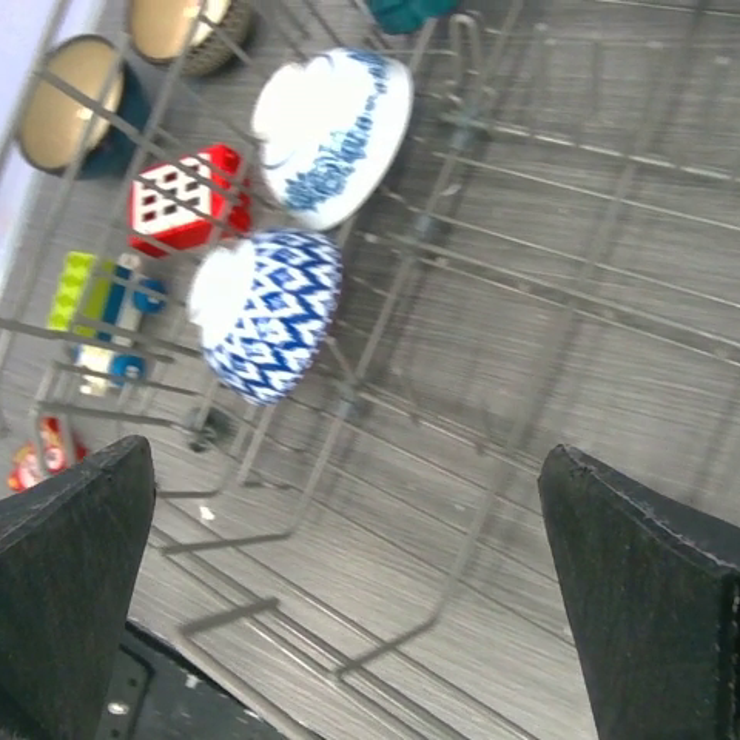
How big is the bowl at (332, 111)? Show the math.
True span ≈ 10.1 cm
Edges: (285, 209), (364, 50)
Span in pixels = sqrt((364 - 285)^2 + (209 - 50)^2) = 178 px
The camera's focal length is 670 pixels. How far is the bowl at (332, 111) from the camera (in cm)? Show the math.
Depth = focal length * true span / span in pixels = 670 * 10.1 / 178 = 38.0 cm
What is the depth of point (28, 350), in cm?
62.3
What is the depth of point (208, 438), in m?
0.483
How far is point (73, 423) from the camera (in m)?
0.578
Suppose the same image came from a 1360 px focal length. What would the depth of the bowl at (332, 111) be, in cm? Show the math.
Depth = focal length * true span / span in pixels = 1360 * 10.1 / 178 = 77.2 cm
